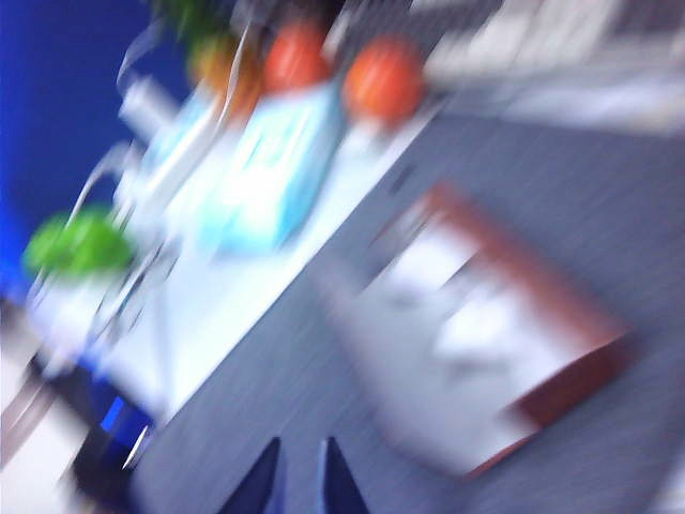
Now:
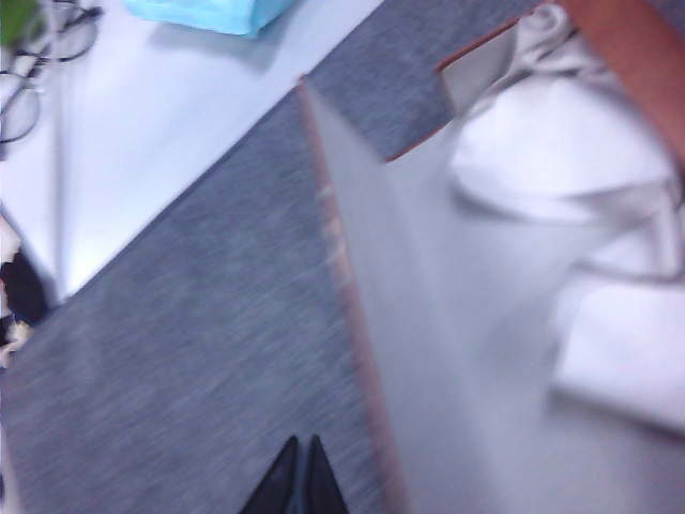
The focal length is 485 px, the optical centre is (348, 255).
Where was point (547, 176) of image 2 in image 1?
[433, 272]
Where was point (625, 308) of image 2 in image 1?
[464, 313]
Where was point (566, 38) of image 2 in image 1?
[427, 213]
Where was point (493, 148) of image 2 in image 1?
[409, 267]
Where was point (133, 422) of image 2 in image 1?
[231, 468]
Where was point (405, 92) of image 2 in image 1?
[366, 252]
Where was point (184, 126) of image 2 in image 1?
[242, 300]
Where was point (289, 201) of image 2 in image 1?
[312, 320]
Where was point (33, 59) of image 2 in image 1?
[133, 282]
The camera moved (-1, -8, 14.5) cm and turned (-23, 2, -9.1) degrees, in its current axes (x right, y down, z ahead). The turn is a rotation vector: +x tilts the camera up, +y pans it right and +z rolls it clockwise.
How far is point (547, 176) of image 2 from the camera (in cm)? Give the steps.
Match in image 1: (433, 272)
Lens distortion: small
With the camera's turn undone = (433, 272) rotated by (23, -2, 9.1) degrees = (433, 84)
Disparity in x = 433 - 547 = -114 px
Pixels from centre = 433 - 348 = 85 px
Depth = (focal length · move right - pixels from centre · move ahead) / disparity = (485 · (-1) - 85 · 14.5) / (-114) = (-485 - 1232.5) / (-114) = -1717.5 / (-114) = 15.1 cm
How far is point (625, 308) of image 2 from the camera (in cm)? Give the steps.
Match in image 1: (464, 313)
Lens distortion: small
With the camera's turn undone = (464, 313) rotated by (23, -2, 9.1) degrees = (454, 133)
Disparity in y = 133 - 308 = -175 px
Pixels from centre = 133 - 255 = -122 px
Depth = (focal length · move down - pixels from centre · move ahead) / disparity = (485 · (-8) - (-122) · 14.5) / (-175) = (-3880 - (-1769)) / (-175) = -2111 / (-175) = 12.1 cm
